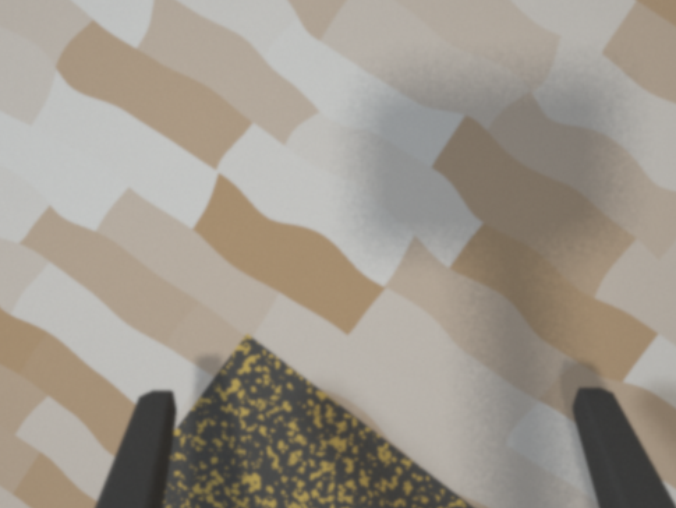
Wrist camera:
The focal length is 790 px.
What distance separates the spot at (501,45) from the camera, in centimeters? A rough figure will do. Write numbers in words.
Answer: seventeen centimetres
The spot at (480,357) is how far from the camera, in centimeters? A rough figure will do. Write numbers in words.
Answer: seventeen centimetres
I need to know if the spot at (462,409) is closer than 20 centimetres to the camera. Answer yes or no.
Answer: yes
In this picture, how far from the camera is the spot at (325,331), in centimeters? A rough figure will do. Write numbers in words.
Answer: seventeen centimetres
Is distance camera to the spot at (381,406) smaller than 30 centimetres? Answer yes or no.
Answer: yes
